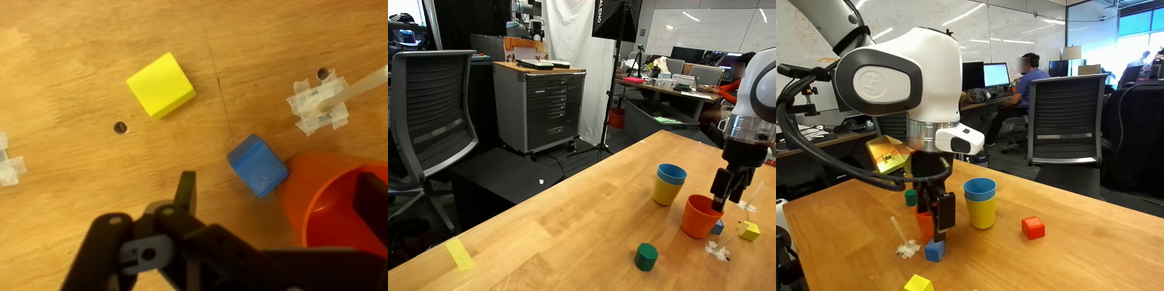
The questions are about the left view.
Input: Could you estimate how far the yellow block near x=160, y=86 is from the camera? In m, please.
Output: 0.193 m
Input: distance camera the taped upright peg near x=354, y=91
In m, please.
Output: 0.160 m
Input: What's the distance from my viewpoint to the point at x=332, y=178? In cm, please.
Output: 15.2 cm
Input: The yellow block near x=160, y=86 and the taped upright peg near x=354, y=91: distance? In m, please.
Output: 0.116 m
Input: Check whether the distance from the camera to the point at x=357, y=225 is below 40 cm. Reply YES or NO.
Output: YES
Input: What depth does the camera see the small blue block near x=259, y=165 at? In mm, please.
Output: 202 mm
